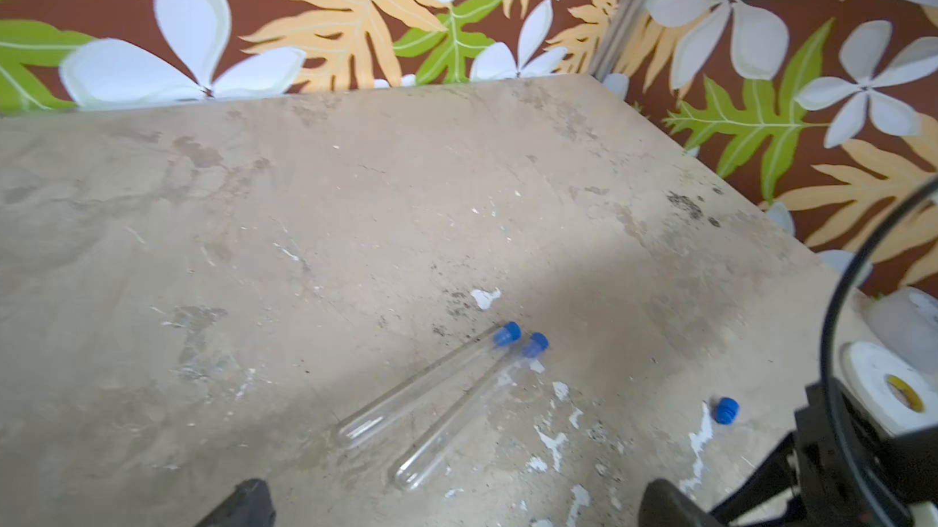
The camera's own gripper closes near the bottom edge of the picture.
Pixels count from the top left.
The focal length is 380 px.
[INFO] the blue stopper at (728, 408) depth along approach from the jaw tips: 19.2 centimeters
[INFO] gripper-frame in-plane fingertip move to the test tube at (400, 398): left: 4.0 centimeters, down: 10.2 centimeters
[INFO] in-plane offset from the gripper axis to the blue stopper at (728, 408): right: 23.7 centimeters, down: 15.3 centimeters
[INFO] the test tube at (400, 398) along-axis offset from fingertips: 14.8 centimeters
